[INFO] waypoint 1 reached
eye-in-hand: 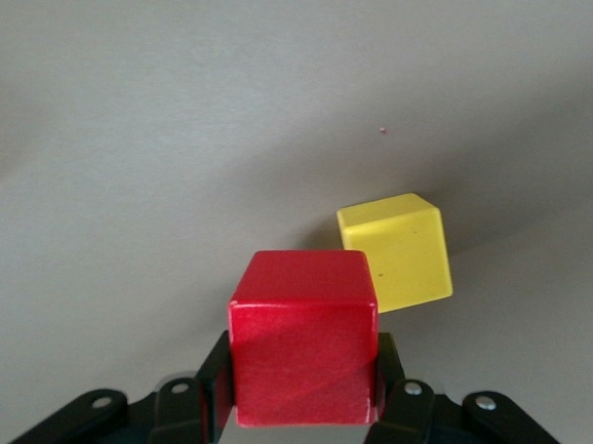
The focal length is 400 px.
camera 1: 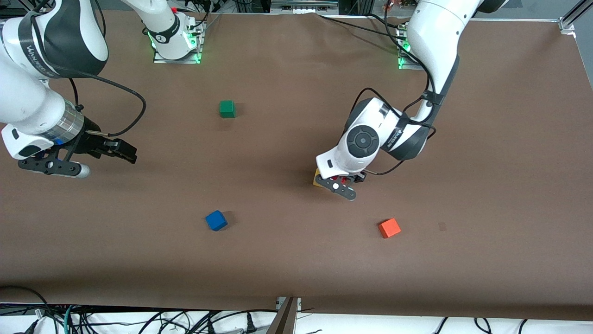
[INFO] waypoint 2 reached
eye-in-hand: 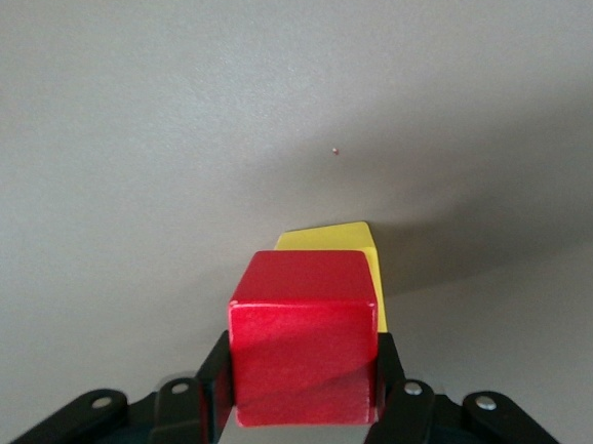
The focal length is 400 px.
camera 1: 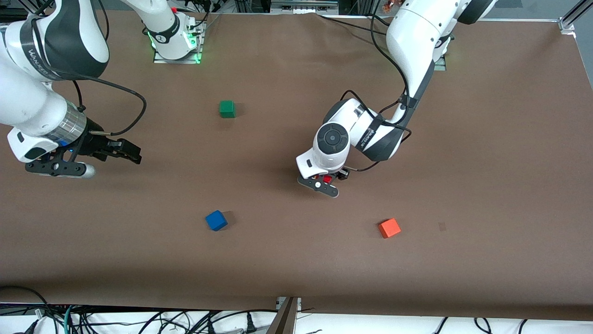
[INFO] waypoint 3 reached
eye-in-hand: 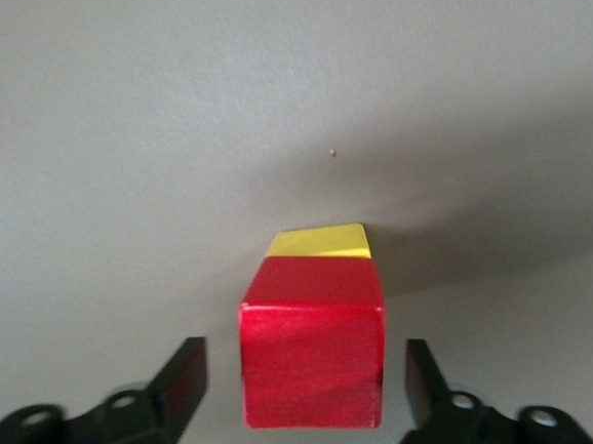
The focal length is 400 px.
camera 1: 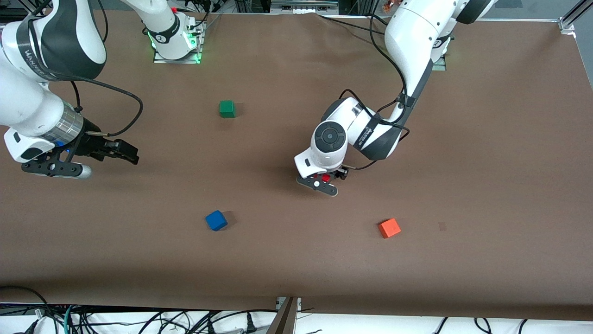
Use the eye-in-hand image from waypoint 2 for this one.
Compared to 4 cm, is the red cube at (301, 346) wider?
yes

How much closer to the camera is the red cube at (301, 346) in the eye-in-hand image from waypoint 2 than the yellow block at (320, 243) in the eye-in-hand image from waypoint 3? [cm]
6.6 cm

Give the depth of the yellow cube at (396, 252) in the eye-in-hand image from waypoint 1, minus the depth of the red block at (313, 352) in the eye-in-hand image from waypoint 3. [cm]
7.7 cm

